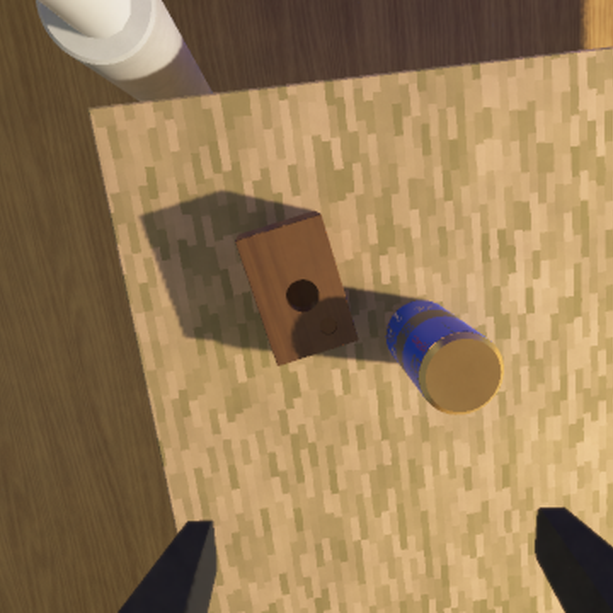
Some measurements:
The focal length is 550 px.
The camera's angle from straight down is 13 degrees.
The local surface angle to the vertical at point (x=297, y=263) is 90 degrees.
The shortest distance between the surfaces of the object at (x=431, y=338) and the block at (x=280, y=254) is 3.6 cm.
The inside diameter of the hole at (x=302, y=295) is 2.7 cm.
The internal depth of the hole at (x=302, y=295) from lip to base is 2.1 cm.
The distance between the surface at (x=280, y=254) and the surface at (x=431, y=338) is 13.6 cm.
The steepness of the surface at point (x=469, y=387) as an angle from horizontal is 0 degrees.
